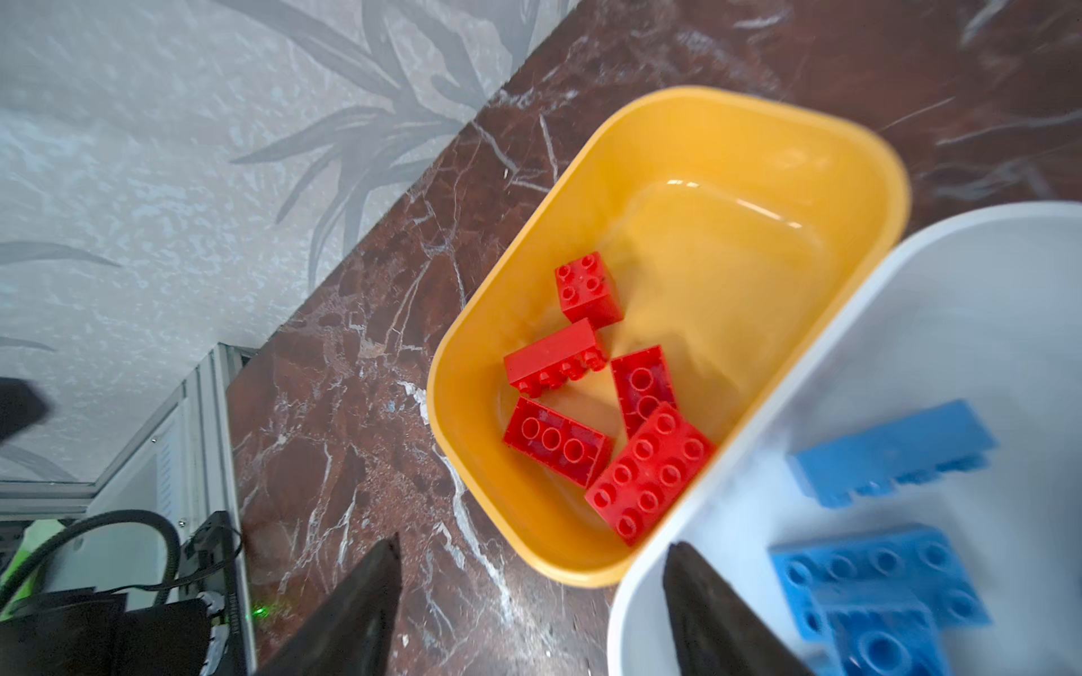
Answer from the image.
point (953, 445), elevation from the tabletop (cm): 3.7
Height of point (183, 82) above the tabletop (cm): 16.7
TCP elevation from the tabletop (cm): 15.4
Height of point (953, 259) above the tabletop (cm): 5.4
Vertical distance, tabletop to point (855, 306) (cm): 7.2
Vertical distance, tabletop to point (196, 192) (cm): 11.3
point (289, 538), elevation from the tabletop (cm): 0.0
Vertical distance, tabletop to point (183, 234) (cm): 9.9
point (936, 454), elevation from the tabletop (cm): 3.7
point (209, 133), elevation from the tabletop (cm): 13.4
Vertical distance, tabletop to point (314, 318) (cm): 0.0
